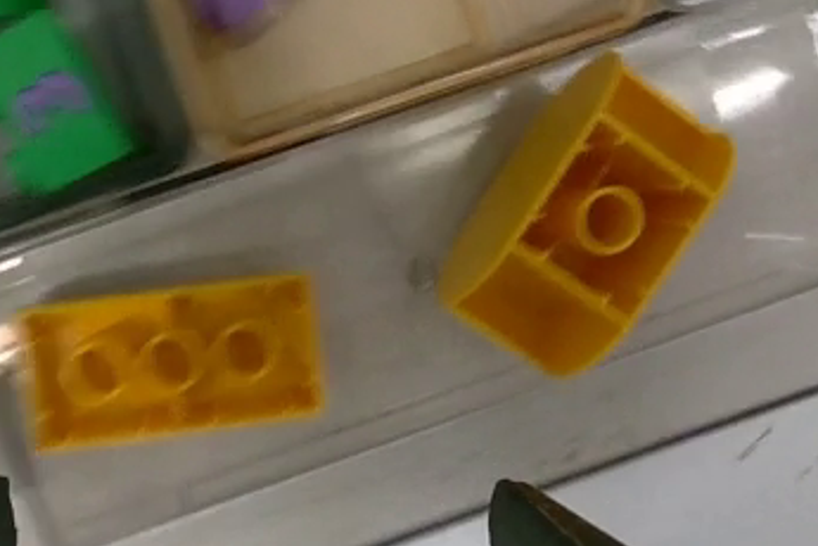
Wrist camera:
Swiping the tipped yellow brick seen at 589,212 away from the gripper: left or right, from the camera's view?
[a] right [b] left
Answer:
a
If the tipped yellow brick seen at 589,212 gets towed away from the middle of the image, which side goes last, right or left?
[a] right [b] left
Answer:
b
